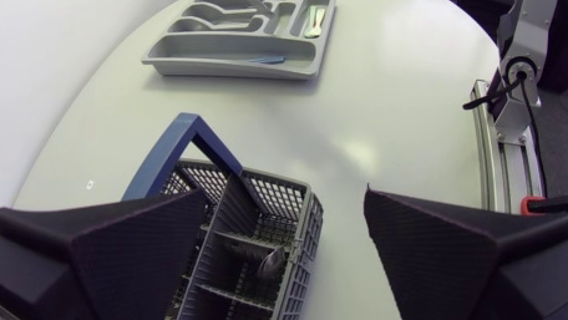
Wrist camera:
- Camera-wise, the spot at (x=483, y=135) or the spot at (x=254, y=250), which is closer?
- the spot at (x=254, y=250)
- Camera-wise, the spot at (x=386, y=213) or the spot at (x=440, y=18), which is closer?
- the spot at (x=386, y=213)
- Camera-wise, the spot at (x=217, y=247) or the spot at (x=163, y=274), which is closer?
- the spot at (x=163, y=274)
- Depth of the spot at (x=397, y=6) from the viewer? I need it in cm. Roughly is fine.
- ~54 cm
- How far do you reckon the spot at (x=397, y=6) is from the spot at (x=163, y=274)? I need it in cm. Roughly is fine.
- ~68 cm
